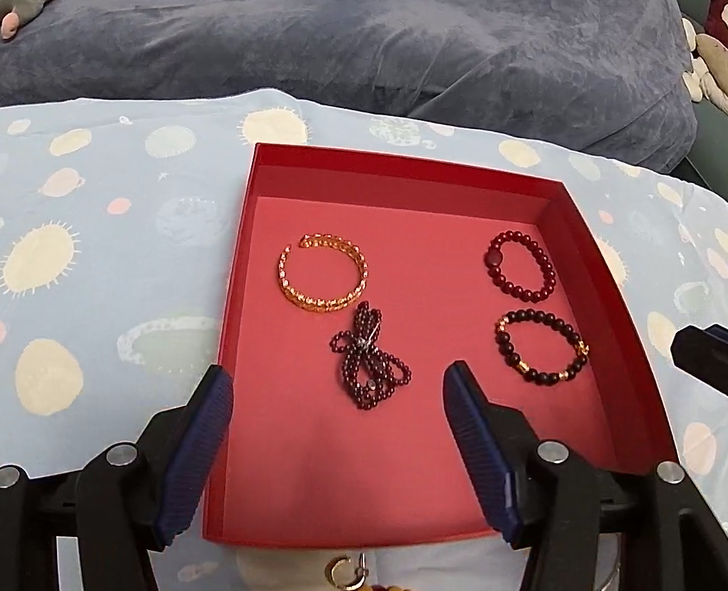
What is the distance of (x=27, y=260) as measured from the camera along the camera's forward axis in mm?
228

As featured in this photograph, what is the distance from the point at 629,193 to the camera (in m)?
0.432

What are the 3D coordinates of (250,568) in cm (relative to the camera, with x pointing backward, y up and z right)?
(-16.5, -12.9, -5.0)

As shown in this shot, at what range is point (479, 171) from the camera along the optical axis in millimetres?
301

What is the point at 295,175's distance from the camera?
29.1 cm

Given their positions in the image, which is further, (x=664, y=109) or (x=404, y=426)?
(x=664, y=109)

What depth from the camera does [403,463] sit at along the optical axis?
21.1 centimetres

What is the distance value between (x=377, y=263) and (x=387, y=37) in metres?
0.640

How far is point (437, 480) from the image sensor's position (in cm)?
20.8

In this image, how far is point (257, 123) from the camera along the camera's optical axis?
0.361 m

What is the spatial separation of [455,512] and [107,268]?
252 mm

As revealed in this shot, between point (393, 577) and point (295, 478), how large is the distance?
0.070 m

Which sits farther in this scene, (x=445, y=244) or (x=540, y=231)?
(x=540, y=231)

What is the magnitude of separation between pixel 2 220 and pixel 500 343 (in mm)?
378

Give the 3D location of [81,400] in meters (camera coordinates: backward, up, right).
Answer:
(-0.189, -0.061, -0.150)

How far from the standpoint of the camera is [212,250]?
0.878 ft

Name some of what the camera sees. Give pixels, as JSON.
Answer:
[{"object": "dark bead strand", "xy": [370, 357]}, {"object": "red tray", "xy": [259, 194]}]
